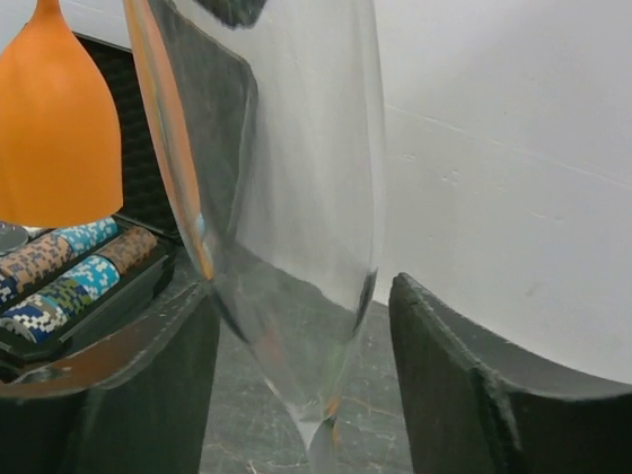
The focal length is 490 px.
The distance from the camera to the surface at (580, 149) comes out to 52.5 cm.
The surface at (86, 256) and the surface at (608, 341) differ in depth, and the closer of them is the surface at (86, 256).
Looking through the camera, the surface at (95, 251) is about 48.0 cm away.
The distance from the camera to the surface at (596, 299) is 57.8 cm.
